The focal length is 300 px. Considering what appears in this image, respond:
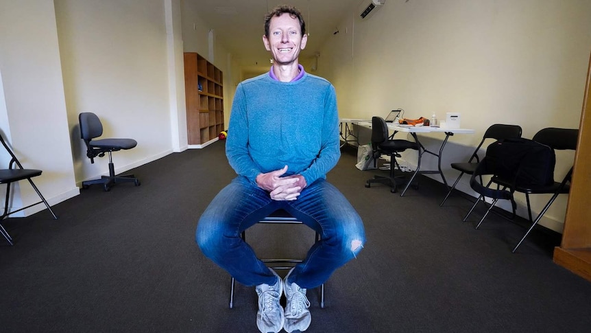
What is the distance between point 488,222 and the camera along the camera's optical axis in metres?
2.35

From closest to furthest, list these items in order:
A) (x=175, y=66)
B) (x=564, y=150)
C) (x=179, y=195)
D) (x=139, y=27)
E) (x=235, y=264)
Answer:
1. (x=235, y=264)
2. (x=564, y=150)
3. (x=179, y=195)
4. (x=139, y=27)
5. (x=175, y=66)

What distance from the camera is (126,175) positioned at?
361 cm

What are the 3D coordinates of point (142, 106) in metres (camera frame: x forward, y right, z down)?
(4.67, -2.40, -0.94)

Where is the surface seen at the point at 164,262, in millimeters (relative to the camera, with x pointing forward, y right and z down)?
(1665, -736, 538)

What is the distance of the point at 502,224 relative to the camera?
231 cm

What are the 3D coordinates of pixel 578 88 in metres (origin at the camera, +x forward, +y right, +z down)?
(2.04, 1.94, -0.53)

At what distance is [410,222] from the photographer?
234 centimetres

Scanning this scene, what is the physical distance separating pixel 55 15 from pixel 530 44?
13.9 ft

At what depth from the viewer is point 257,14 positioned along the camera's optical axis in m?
7.28

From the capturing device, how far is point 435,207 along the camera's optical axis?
2732mm

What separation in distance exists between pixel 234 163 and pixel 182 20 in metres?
6.33

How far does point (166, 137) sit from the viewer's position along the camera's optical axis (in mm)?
5707

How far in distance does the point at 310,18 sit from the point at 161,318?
7901 mm

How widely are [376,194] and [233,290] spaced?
2.19 metres

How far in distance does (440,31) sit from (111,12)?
4117mm

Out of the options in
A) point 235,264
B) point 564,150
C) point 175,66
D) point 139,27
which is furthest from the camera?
point 175,66

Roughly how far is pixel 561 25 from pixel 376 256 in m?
2.17

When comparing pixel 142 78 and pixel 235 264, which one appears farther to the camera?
pixel 142 78

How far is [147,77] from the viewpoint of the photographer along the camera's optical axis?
15.9 feet

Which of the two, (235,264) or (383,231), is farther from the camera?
(383,231)

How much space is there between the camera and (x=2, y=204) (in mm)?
2266

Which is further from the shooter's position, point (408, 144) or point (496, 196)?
point (408, 144)
